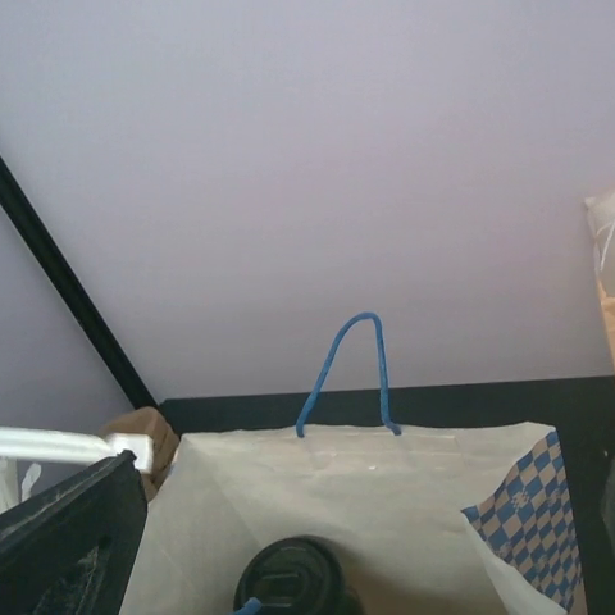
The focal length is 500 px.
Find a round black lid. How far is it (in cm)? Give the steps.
Position in the image: (295, 575)
Edges: (242, 575), (341, 575)
Size in the image = 341 - 242 = 99 px
Real size ~ 7.8 cm
Depth = focal length * real size / size in the image = 500 * 7.8 / 99 = 39.4 cm
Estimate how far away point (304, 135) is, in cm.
62.9
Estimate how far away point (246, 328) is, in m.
0.846
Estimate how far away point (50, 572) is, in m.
0.070
